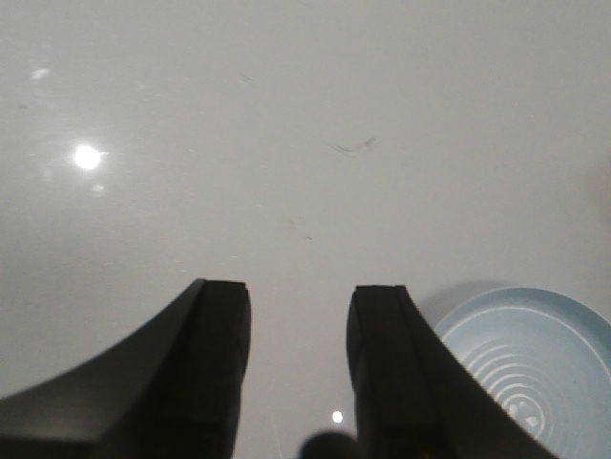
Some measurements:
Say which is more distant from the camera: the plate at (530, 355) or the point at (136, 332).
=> That's the plate at (530, 355).
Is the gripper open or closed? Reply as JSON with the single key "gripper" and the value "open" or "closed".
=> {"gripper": "open"}
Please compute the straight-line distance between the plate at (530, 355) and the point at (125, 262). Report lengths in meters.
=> It comes to 0.302 m.
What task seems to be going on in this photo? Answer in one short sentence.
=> The task isn't clear, as the gripper is just over a white surface near a plate.
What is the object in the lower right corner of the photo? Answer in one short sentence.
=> It is a light blue plate with circular ridges.
